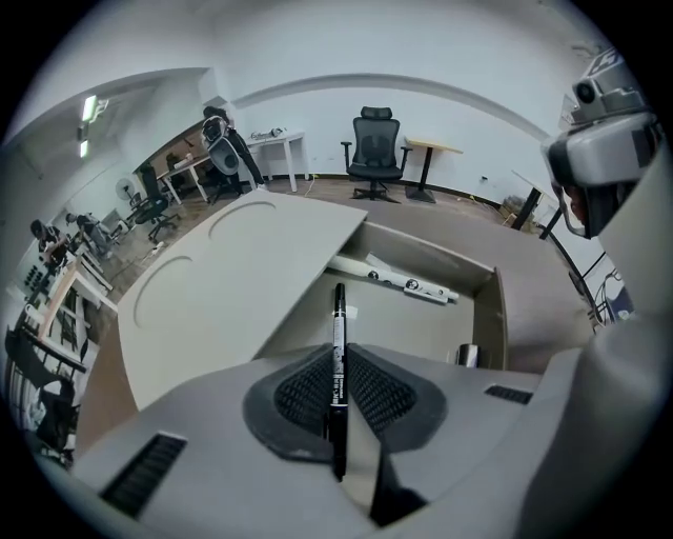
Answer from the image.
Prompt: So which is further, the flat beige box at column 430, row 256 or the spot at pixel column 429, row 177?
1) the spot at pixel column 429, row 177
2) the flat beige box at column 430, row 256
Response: 1) the spot at pixel column 429, row 177

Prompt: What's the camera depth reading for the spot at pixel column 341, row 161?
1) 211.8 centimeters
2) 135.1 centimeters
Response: 1) 211.8 centimeters

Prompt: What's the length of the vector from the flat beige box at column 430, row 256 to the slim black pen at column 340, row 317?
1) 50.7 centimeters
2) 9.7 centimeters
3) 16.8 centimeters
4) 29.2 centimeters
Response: 2) 9.7 centimeters

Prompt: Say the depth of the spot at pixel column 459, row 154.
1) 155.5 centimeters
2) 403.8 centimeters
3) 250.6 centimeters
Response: 1) 155.5 centimeters

